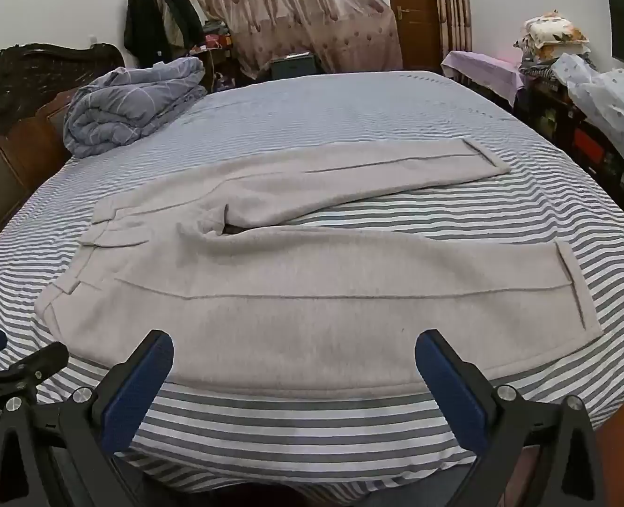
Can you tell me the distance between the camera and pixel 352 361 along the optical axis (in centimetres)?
27.0

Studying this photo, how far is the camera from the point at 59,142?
37.35 inches

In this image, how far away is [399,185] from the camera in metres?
0.461

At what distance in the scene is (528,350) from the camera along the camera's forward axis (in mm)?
230

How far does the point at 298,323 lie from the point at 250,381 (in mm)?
83

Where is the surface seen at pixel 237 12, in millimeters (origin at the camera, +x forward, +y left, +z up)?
(2373, 818, 2811)

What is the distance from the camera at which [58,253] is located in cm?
45.9

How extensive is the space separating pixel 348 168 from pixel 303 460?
1.544 ft

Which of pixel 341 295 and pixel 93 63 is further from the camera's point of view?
pixel 93 63

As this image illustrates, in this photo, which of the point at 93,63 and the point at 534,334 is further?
the point at 93,63

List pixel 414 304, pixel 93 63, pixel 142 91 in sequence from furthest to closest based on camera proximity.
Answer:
pixel 93 63 → pixel 142 91 → pixel 414 304

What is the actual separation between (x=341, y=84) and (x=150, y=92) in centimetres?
83.4

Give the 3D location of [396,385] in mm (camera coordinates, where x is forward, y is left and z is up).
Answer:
(247, -83, -127)

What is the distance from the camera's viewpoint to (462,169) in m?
0.480

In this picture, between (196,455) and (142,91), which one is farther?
(142,91)

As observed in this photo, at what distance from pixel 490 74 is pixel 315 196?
226.6 cm

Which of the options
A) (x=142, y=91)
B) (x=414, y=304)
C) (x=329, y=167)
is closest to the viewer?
(x=414, y=304)

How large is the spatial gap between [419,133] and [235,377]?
65.1 centimetres

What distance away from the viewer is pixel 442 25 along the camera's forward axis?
92.57 inches

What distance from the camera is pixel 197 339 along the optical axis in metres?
0.307

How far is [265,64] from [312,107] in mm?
2749

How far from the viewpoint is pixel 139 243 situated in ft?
1.411

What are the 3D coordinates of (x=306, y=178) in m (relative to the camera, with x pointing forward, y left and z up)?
(0.499, 0.009, 0.134)
